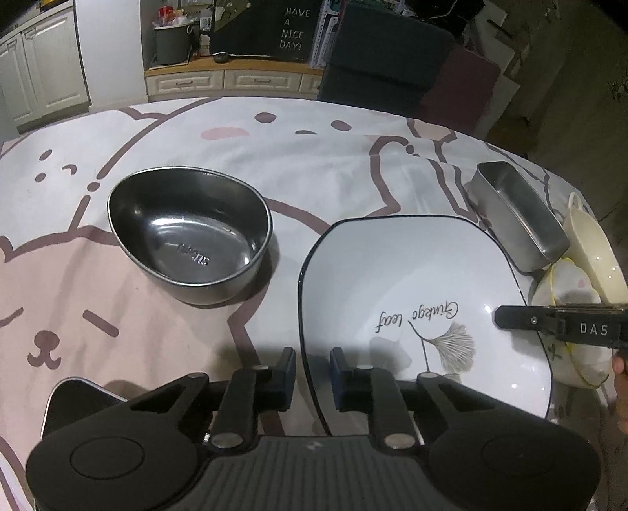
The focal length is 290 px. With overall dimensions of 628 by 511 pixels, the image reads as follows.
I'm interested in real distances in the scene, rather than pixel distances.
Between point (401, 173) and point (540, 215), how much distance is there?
19.7 cm

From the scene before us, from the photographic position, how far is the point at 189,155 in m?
0.243

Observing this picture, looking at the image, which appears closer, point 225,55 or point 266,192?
point 266,192

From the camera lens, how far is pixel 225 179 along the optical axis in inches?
7.12

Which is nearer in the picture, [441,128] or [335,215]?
[335,215]

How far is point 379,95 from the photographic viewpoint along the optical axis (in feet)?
2.813

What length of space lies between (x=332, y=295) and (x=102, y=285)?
162 mm

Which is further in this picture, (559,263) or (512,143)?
(512,143)

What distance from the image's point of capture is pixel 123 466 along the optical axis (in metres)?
0.042

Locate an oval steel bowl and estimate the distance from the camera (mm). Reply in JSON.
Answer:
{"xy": [188, 239], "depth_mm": 201}

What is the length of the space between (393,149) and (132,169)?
279 mm

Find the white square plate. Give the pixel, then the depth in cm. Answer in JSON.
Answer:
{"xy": [412, 283], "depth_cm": 18.4}

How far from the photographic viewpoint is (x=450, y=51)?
2.162 ft

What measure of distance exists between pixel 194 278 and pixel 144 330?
0.049 meters

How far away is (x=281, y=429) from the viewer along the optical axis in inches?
6.25

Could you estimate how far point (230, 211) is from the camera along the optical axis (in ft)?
0.642

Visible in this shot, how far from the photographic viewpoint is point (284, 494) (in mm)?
43

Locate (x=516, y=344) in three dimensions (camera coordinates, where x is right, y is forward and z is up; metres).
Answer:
(0.146, 0.172, -0.042)

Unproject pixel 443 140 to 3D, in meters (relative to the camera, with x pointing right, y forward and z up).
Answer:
(0.186, 0.351, 0.208)
